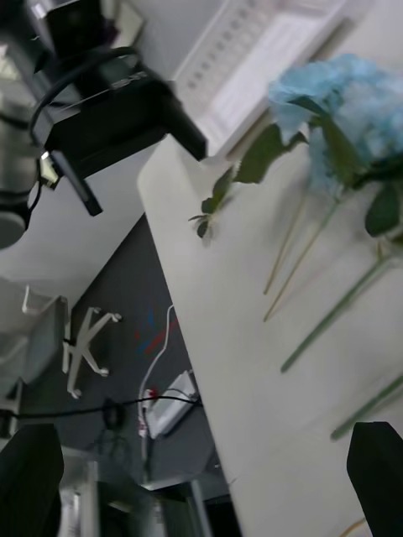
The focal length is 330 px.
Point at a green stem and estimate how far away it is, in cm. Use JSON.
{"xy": [381, 265], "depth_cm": 34.7}
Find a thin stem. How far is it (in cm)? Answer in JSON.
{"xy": [331, 213], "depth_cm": 42.2}
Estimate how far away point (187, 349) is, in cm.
53.5
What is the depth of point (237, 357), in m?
0.450
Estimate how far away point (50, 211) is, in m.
2.357
